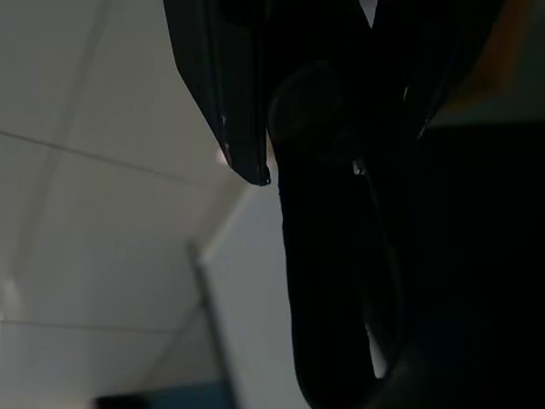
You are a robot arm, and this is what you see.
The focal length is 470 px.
distance camera to the surface at column 123, row 145 (m): 0.809
the surface at column 110, row 87 range from camera (m): 0.748
the surface at column 268, row 100 camera distance (m): 0.077
the surface at column 99, row 109 camera distance (m): 0.763
direct distance the surface at column 110, row 87–the surface at column 341, row 166 (m): 0.748
the surface at column 341, row 166 depth from viewpoint (m): 0.074
the surface at column 229, row 28 z-depth (m): 0.063
